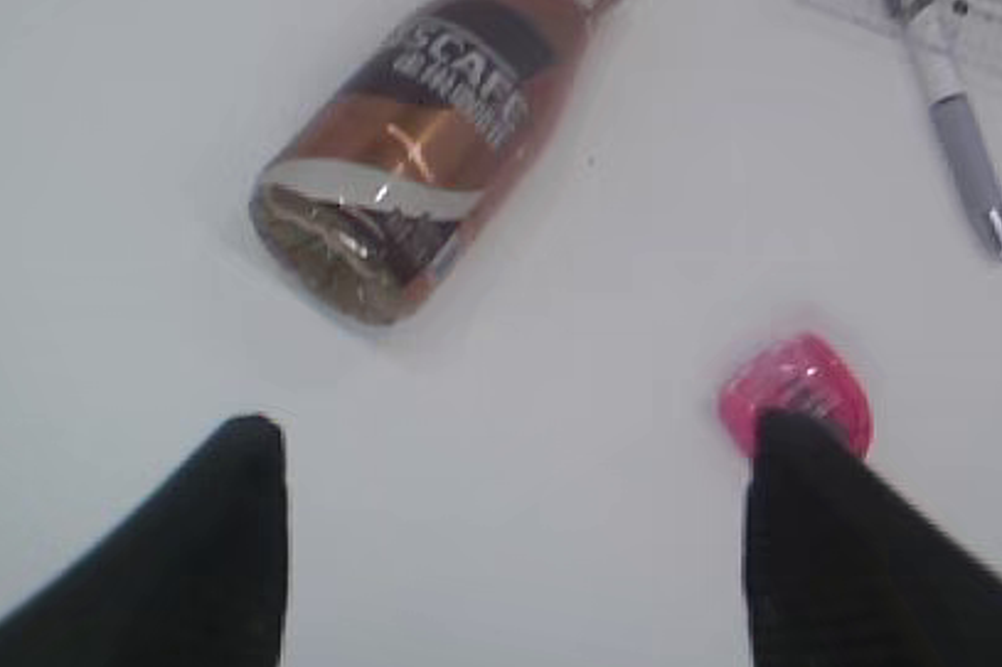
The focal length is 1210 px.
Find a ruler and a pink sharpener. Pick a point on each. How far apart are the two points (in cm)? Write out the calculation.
Ruler: pixel (1000, 35), depth ≈ 41.2 cm
Pink sharpener: pixel (798, 375), depth ≈ 35.8 cm
Offset in the image plane ≈ 13.4 cm
Depth offset = 41.2 - 35.8 = 5.4 cm
Distance = √(offset in the image plane² + depth offset²) = √(13.4² + 5.4²) = 14.4 cm
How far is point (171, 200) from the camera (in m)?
0.37
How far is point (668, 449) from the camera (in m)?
0.36
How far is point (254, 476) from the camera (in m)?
0.10
